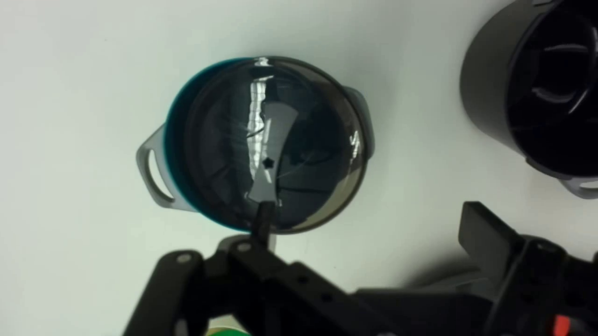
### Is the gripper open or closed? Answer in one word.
Open

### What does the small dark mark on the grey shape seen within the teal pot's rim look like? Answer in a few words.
a small star

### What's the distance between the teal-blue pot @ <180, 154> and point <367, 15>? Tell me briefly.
About 0.17 meters, straight-line.

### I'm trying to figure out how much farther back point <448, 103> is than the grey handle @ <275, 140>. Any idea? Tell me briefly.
Looks like 0.08 meters.

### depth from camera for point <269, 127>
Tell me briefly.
Roughly 0.20 meters from the viewpoint.

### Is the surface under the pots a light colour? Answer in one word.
Yes

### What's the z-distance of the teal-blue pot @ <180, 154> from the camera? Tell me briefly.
Roughly 0.21 meters.

